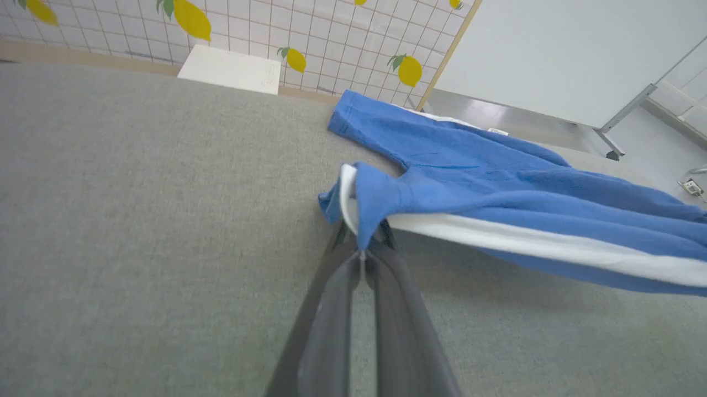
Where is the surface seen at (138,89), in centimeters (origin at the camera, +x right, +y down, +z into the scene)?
(-20.3, -9.5, 25.3)

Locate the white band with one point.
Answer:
[531,246]

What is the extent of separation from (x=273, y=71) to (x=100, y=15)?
40.8 cm

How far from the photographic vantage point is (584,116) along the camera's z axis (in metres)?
1.284

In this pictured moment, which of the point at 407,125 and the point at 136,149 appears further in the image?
the point at 407,125

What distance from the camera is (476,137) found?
12.21 inches

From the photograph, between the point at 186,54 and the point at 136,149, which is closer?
the point at 136,149

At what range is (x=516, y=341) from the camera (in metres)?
0.191

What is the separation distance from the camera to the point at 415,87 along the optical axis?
84.9 cm

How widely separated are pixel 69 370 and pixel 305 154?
0.199m

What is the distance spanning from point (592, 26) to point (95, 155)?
140.7 centimetres

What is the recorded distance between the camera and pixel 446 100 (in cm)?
118.7

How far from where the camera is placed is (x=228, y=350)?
5.58 inches

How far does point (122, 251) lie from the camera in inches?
6.19

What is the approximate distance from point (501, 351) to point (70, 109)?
384 mm

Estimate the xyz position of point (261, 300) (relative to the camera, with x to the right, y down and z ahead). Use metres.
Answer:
(-0.054, 0.068, 0.161)

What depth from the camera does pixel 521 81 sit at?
1.090 m

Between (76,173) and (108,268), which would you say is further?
(76,173)
